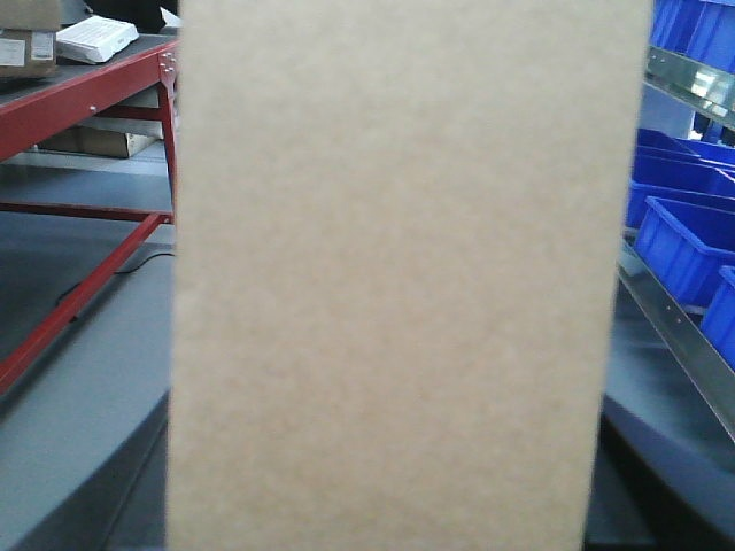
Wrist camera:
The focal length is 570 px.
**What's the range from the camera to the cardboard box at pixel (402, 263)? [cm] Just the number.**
6.8

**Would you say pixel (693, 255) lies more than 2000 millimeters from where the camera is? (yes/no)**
No.

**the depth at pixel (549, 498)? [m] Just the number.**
0.071

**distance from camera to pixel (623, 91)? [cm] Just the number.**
6.7

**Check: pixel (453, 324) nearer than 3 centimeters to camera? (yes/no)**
No.

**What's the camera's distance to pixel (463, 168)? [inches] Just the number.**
2.6

